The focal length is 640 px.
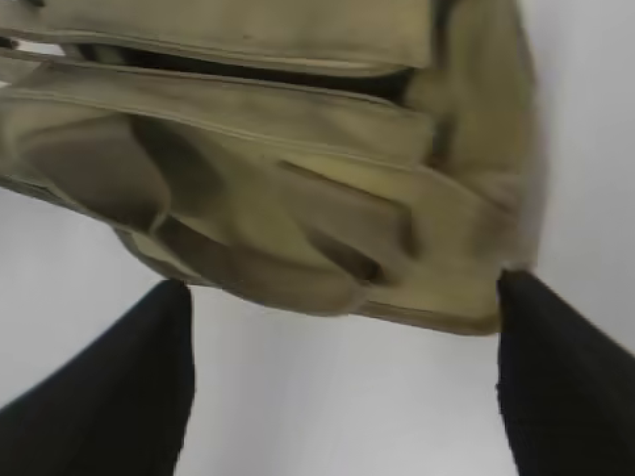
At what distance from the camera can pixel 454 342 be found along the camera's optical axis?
0.381 metres

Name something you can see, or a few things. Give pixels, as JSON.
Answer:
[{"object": "bag", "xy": [257, 138]}]

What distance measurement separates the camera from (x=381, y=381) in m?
0.392

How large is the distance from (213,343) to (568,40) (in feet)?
0.960

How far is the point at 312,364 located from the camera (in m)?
0.407

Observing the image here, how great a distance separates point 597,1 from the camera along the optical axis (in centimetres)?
37.3

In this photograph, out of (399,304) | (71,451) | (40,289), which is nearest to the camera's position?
(71,451)

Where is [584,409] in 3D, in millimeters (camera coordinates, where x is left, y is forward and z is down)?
(-33, 81, 21)

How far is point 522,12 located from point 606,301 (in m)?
0.181

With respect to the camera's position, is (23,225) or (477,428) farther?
(23,225)

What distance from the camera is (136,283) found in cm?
45.8

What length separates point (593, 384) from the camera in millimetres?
81

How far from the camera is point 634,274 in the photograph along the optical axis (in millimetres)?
353

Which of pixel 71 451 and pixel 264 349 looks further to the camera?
pixel 264 349

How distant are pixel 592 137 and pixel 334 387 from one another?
0.701ft

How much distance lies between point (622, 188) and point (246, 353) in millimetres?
248

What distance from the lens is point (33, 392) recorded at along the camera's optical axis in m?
0.083

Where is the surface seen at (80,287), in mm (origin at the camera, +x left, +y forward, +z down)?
(167, 474, 34)
